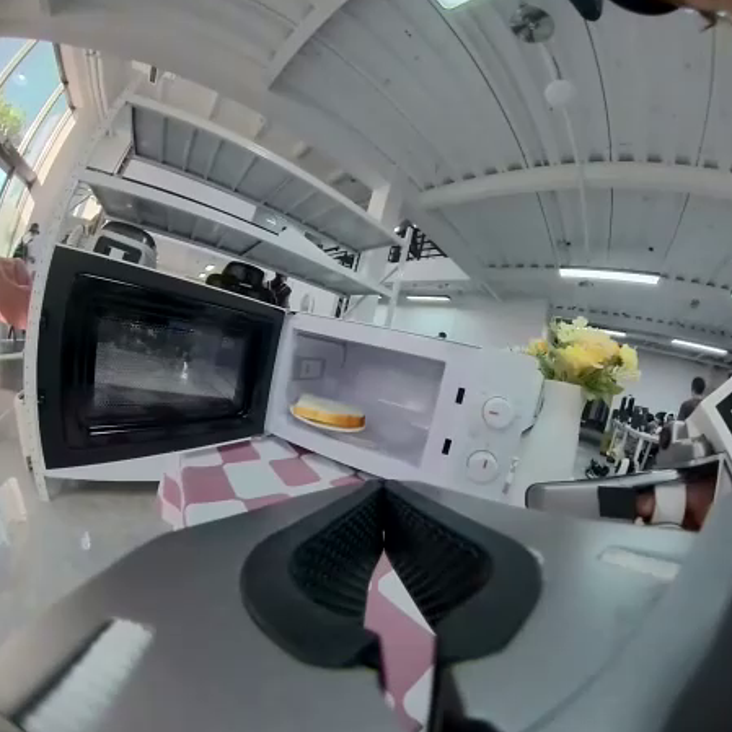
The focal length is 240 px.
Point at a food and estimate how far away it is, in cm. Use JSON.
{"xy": [328, 416], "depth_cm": 41.9}
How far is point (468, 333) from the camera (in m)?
4.649
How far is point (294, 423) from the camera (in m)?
0.424
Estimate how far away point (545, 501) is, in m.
0.140
